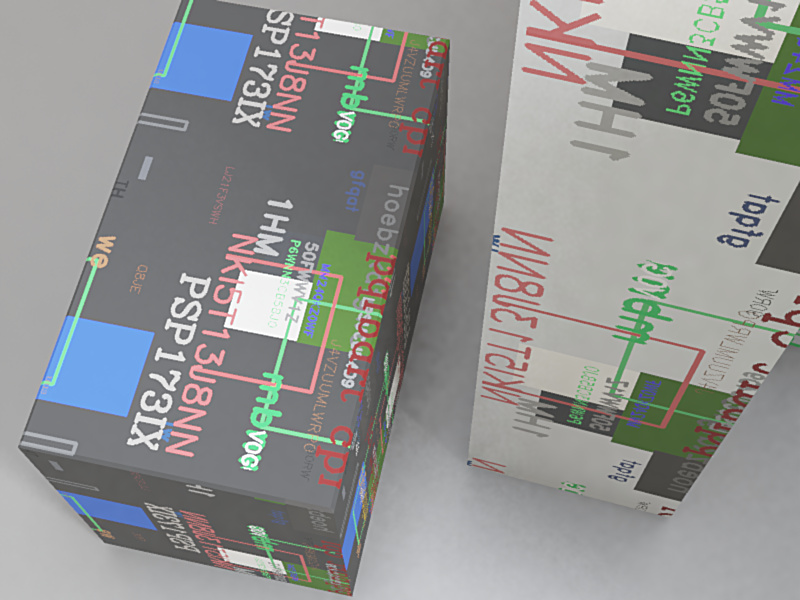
Work out how far the spot at (764, 475) is from the camera's viewpoint. I need it in m. Just the number.
Answer: 0.321
whats closer to the camera the spot at (775, 392) or the spot at (248, 289)
Answer: spot at (248, 289)
Give me the range from the camera to the spot at (338, 372). I need it in m. Just the number.
Answer: 0.252
Which has the larger distance to the camera, the spot at (239, 494) or the spot at (363, 106)?
Answer: spot at (363, 106)
